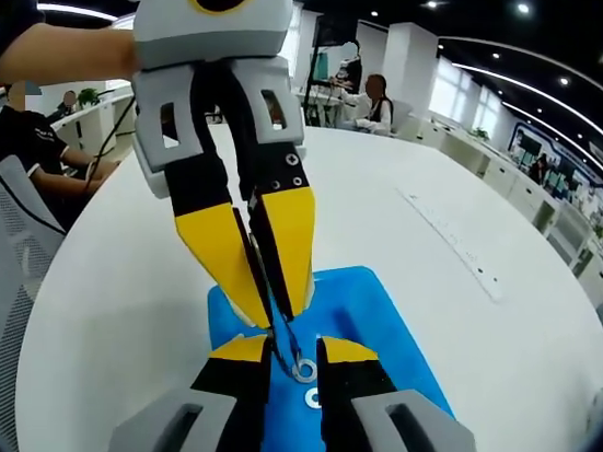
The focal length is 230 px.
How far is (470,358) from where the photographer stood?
160 mm

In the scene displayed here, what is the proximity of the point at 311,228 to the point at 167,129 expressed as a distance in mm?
73

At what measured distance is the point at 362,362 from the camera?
76 millimetres

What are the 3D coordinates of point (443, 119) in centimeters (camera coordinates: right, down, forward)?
(320.8, -241.7, 410.9)

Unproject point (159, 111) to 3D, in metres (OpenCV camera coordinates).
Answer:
(-0.060, -0.050, 0.076)

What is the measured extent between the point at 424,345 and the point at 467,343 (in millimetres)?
63

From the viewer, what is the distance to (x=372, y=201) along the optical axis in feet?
1.240

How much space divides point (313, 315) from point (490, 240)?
0.410 metres

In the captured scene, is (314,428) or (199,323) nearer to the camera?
(314,428)

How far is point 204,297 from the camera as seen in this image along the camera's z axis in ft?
0.616

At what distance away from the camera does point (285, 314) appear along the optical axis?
0.275ft

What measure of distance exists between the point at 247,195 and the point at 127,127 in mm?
4263

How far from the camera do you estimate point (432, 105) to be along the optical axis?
3.934 m

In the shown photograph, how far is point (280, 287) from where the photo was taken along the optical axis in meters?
0.083

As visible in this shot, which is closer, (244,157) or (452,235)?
(244,157)

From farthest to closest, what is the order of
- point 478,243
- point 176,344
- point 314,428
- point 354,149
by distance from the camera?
point 354,149 → point 478,243 → point 176,344 → point 314,428

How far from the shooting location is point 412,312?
206 mm

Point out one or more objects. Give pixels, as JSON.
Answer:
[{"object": "tweezers", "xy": [294, 344]}]
